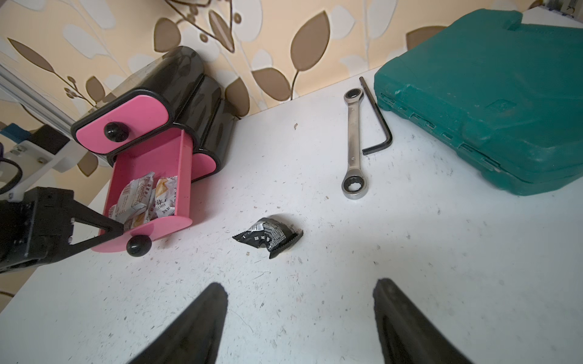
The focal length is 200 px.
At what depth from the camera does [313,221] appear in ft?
0.895

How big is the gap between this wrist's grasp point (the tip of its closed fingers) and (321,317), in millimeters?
135

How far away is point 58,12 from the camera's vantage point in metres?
0.432

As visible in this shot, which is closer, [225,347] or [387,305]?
[387,305]

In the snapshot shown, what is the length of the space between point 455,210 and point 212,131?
1.373 feet

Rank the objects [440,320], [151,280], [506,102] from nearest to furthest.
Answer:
[440,320] < [506,102] < [151,280]

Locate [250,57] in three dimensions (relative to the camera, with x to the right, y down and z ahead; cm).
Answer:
(-10.0, -24.9, 44.8)

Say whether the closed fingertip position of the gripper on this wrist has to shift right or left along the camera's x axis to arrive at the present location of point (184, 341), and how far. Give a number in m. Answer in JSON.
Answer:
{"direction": "left", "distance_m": 0.036}

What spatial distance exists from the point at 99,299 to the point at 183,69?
41.4 centimetres

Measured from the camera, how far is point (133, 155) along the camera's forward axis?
43.5 centimetres

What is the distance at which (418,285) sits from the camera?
0.187 meters

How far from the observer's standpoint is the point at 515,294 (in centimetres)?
15.9

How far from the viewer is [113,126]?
33.7 centimetres

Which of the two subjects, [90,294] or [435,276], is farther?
[90,294]

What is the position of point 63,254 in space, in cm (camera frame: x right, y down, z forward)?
(-27.4, 8.4, 24.0)

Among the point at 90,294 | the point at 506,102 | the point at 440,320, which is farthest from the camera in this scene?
the point at 90,294

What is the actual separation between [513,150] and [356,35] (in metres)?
0.339

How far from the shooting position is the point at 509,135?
177 mm

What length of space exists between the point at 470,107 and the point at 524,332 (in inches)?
7.31

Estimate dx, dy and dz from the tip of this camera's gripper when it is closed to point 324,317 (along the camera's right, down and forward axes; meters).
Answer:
(0.027, 0.077, 0.106)

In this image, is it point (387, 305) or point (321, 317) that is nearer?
point (387, 305)

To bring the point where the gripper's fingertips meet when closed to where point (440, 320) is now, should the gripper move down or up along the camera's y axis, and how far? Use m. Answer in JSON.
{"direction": "down", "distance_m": 0.058}

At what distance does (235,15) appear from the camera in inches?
15.72

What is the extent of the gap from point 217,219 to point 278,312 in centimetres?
18.8

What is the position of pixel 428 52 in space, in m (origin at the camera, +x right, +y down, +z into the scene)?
(0.194, -0.173, 0.299)

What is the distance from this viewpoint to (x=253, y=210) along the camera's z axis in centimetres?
32.8

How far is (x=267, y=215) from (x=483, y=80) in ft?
1.010
